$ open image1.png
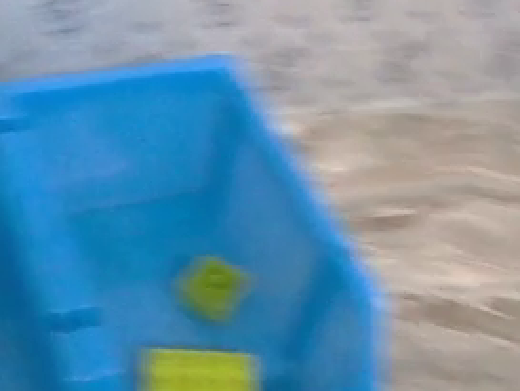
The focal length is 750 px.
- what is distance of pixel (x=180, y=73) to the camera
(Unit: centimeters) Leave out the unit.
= 48.0
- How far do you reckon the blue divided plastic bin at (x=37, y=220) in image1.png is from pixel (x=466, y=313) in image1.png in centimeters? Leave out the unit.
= 31.3
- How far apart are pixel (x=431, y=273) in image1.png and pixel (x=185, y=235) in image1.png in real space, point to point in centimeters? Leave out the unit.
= 18.4
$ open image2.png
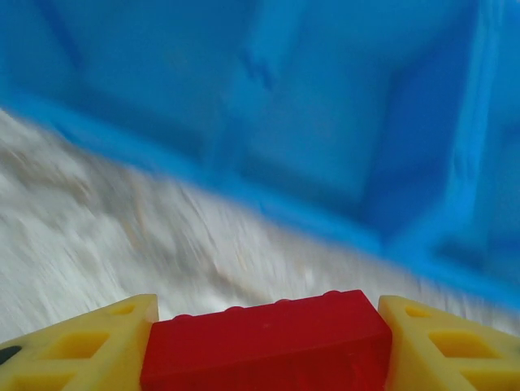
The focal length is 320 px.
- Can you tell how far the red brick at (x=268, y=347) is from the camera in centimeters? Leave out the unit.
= 7.2
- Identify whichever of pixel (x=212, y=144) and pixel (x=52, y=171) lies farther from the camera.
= pixel (x=52, y=171)
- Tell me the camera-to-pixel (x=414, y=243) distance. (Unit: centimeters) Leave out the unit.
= 23.3
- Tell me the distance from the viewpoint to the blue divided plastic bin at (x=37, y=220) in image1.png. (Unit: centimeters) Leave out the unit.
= 37.7
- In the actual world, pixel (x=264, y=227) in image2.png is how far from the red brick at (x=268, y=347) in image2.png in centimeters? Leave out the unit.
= 21.8
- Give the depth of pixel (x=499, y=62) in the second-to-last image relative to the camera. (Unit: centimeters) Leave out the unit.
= 71.3
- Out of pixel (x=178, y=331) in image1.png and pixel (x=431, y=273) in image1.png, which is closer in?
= pixel (x=178, y=331) in image1.png
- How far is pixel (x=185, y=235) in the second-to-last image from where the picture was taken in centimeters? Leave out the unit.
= 53.1
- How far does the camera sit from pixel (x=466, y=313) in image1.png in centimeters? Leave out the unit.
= 53.5
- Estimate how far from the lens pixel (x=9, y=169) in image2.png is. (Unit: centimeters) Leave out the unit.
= 25.0
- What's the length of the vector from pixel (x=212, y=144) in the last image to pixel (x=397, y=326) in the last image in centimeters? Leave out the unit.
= 15.2
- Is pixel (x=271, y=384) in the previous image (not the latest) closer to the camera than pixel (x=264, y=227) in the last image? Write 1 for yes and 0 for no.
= 0
